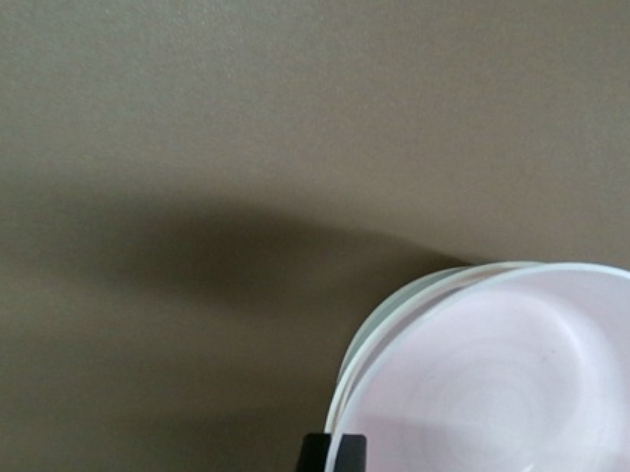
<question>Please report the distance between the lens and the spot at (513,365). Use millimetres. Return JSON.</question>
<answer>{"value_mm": 199}</answer>
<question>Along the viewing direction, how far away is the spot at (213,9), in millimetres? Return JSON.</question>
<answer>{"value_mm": 178}</answer>
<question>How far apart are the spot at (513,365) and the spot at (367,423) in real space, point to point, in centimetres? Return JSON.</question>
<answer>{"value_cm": 5.6}</answer>
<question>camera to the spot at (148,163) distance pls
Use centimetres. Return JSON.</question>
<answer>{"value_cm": 18.6}</answer>
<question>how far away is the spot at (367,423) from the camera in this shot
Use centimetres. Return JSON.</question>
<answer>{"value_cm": 19.0}</answer>
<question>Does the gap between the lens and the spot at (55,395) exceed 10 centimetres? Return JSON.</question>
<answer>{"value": true}</answer>
